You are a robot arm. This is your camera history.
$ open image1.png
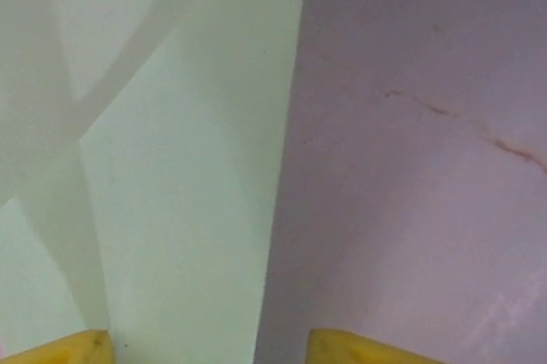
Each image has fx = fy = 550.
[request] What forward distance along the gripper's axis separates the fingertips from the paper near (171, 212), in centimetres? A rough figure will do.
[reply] 3 cm.
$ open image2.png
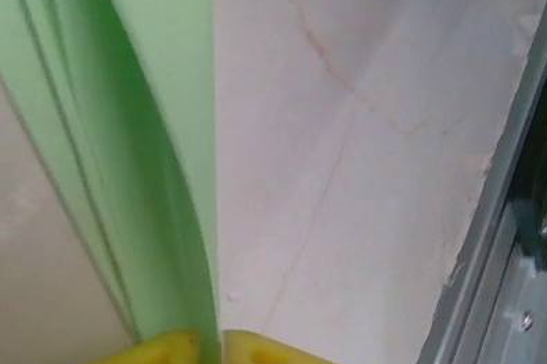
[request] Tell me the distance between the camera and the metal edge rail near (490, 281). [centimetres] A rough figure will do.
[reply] 24 cm.
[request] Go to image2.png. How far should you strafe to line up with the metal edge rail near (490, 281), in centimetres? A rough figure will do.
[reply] Right by 13 cm.
